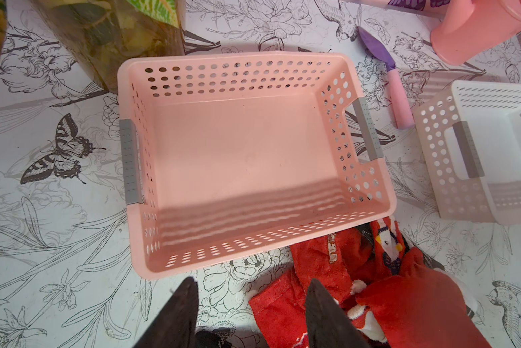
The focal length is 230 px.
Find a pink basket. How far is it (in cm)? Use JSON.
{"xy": [247, 177], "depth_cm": 31.8}
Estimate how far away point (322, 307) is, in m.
0.074
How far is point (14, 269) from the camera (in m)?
0.240
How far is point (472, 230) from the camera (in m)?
0.397
